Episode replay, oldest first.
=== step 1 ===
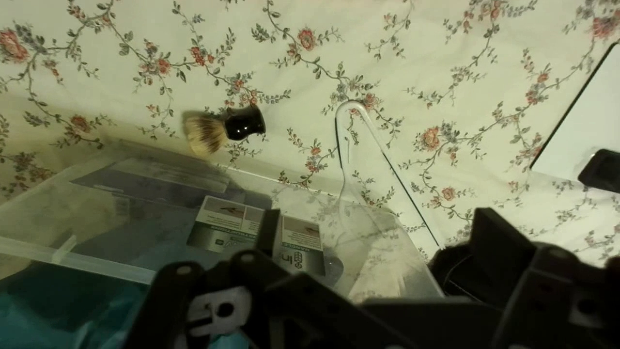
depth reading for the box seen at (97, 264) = 11.6 inches
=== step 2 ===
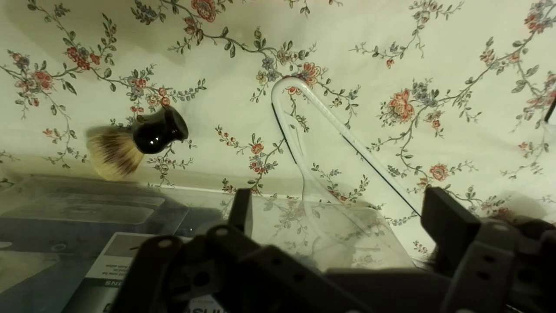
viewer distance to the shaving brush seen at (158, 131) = 13.6 inches
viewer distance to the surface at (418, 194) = 16.9 inches
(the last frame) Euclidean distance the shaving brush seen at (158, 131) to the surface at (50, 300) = 6.9 inches
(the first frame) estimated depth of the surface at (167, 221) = 15.2 inches
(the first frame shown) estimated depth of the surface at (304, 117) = 19.9 inches
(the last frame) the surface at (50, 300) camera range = 9.6 inches
